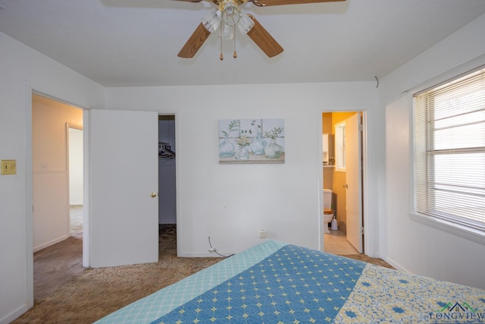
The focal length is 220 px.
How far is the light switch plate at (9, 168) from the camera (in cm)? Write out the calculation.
Edge pixels: (0, 167), (16, 167)
Physical span ≈ 14.2 cm
Span in the image = 16 - 0 = 16 px
Depth = focal length · physical span / span in the image = 220 · 14.2 / 16 = 195.2 cm
